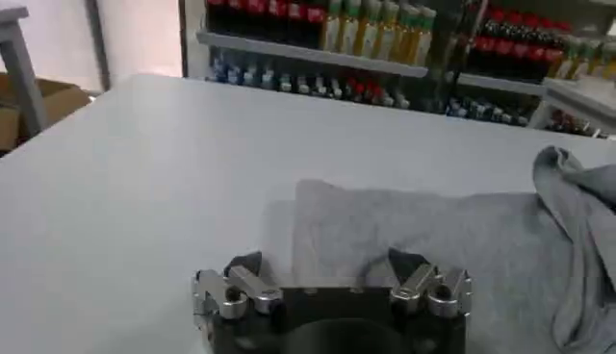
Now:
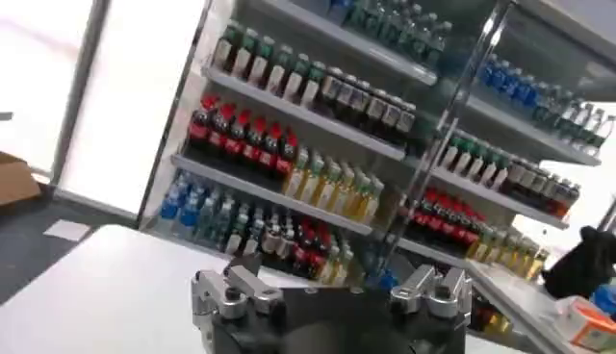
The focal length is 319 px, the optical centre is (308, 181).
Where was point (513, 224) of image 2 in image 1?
[610, 31]
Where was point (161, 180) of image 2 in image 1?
[196, 66]
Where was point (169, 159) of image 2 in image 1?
[196, 38]
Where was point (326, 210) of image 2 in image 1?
[372, 57]
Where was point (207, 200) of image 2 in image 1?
[246, 74]
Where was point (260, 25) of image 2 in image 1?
out of view
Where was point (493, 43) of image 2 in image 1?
out of view
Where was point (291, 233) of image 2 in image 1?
[338, 92]
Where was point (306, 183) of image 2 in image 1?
[345, 30]
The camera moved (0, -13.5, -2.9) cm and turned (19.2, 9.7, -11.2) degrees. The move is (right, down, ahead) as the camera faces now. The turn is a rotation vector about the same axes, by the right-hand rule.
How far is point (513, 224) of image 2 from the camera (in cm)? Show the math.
In image 1: (610, 31)
Lens distortion: small
Without the rotation = (610, 31) rotated by (-19.2, -9.7, 11.2) degrees = (517, 202)
Disparity in y = 202 - 224 = -22 px
Pixels from centre = 202 - 181 = 21 px
Depth = (focal length * move down - pixels from centre * move ahead) / disparity = (319 * (-13.5) - 21 * (-2.9)) / (-22) = (-4306.5 - (-60.9)) / (-22) = -4245.6 / (-22) = 193.0 cm
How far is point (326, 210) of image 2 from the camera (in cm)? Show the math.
In image 1: (372, 57)
Lens distortion: small
Without the rotation = (372, 57) rotated by (-19.2, -9.7, 11.2) degrees = (326, 179)
Disparity in y = 179 - 210 = -31 px
Pixels from centre = 179 - 181 = -2 px
Depth = (focal length * move down - pixels from centre * move ahead) / disparity = (319 * (-13.5) - (-2) * (-2.9)) / (-31) = (-4306.5 - 5.8) / (-31) = -4312.3 / (-31) = 139.1 cm
